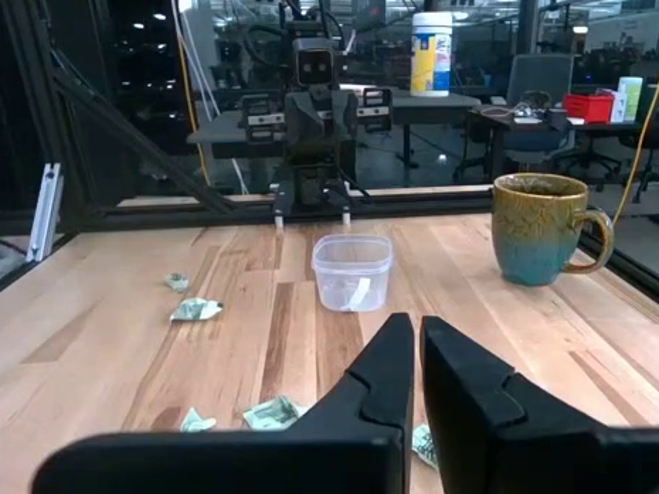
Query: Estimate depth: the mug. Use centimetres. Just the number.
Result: 47.4
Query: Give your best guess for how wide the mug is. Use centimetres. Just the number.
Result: 12.1
